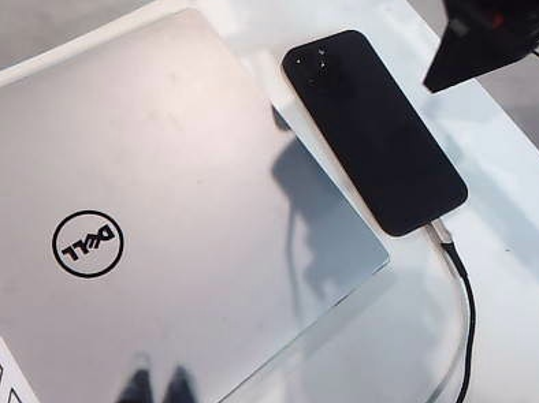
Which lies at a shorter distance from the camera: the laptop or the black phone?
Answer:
The laptop
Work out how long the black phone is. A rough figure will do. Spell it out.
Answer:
Sixteen centimetres
